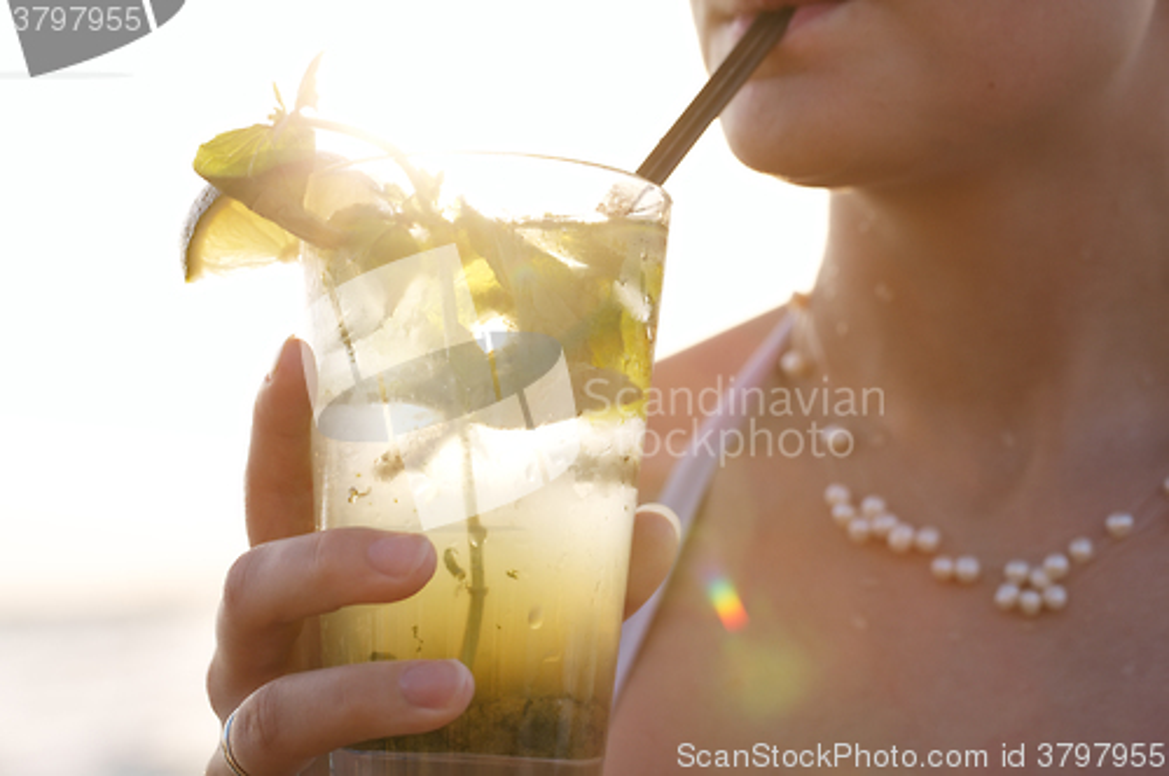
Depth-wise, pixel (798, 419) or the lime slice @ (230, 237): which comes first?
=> lime slice @ (230, 237)
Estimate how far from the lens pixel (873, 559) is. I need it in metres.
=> 0.440
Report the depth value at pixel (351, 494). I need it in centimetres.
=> 26.7
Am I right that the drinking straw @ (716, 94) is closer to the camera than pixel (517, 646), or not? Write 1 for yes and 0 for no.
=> 0
